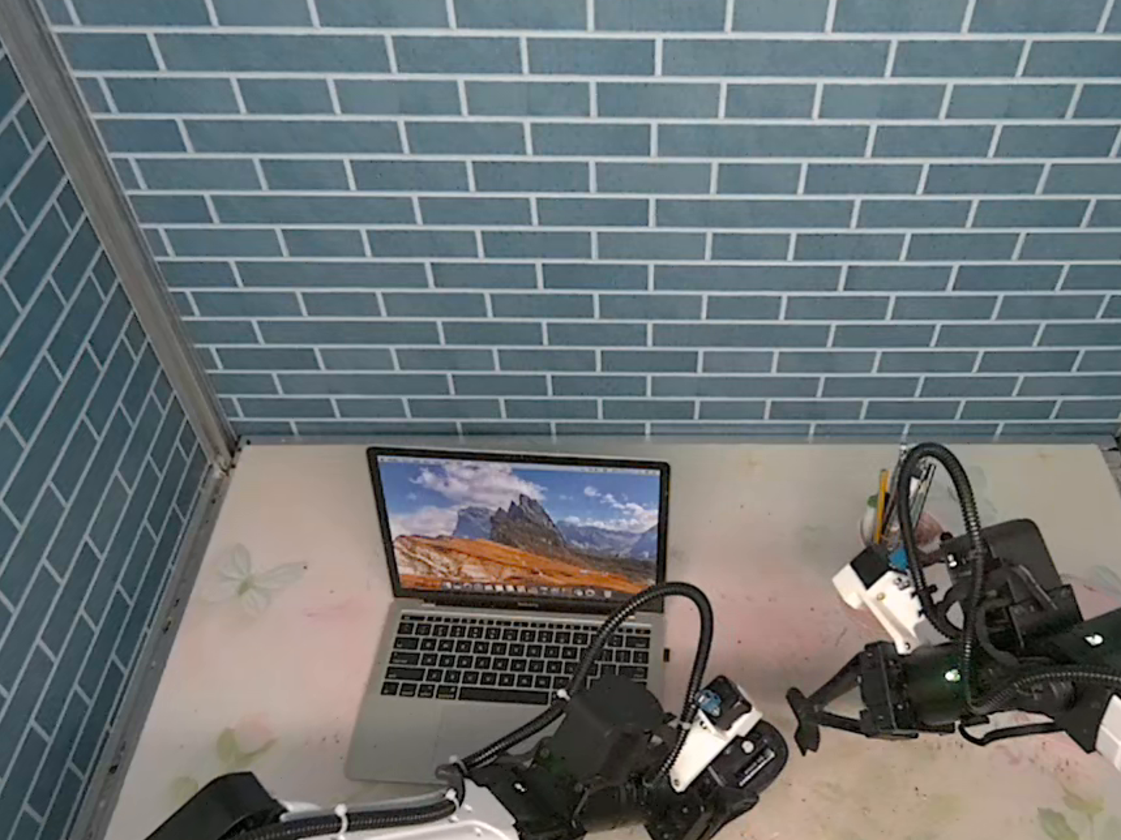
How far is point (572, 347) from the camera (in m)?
1.165
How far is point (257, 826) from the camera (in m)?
0.497
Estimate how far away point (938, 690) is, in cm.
67.8
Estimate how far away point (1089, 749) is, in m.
0.579
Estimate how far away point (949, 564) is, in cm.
66.4
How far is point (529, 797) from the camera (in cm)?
68.9
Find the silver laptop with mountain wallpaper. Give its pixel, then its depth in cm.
(497, 579), 103.6 cm
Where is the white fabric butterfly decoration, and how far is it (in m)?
(232, 560), 1.115 m
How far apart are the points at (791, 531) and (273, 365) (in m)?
0.666
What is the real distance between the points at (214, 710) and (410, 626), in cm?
21.2
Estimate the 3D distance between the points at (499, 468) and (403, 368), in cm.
31.7
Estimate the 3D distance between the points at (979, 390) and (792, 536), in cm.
31.7
